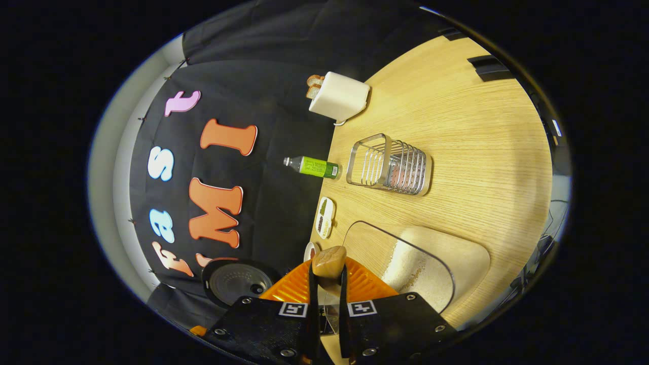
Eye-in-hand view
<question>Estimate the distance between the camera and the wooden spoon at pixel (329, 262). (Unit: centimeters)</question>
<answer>In this image, the depth of the wooden spoon at pixel (329, 262) is roughly 10.1 cm.</answer>
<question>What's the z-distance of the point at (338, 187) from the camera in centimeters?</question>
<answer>The camera depth at the point at (338, 187) is 60.3 cm.</answer>
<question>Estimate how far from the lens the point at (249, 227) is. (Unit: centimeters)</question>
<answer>In camera coordinates, the point at (249, 227) has a depth of 73.4 cm.</answer>
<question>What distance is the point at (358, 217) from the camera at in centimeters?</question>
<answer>The depth of the point at (358, 217) is 42.4 cm.</answer>
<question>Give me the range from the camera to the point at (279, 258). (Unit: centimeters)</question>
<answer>Relative to the camera, the point at (279, 258) sits at a depth of 80.9 cm.</answer>
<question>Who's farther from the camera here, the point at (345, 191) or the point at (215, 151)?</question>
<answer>In this photo, of the point at (345, 191) and the point at (215, 151), the more distant one is the point at (215, 151).</answer>
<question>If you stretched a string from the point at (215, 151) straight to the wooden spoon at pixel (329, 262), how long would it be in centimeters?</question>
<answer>A straight line from the point at (215, 151) to the wooden spoon at pixel (329, 262) would be 79.8 cm long.</answer>
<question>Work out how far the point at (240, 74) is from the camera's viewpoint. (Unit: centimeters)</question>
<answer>The estimated depth of the point at (240, 74) from the camera is 58.7 cm.</answer>
